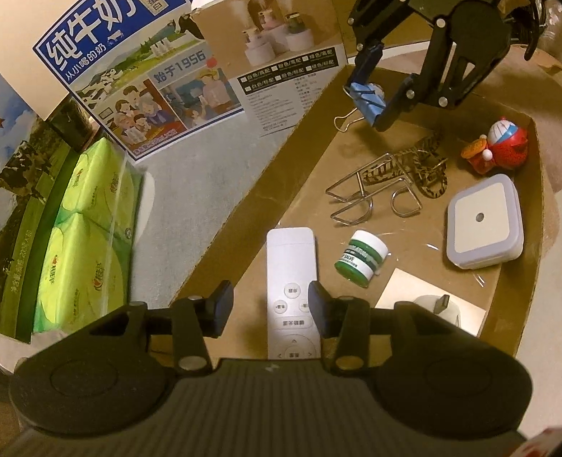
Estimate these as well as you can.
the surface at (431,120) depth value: 24 centimeters.
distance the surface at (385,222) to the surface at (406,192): 4 centimeters.
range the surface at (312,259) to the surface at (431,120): 20 centimeters.
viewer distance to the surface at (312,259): 21 centimeters.
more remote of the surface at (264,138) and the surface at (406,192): The surface at (264,138).
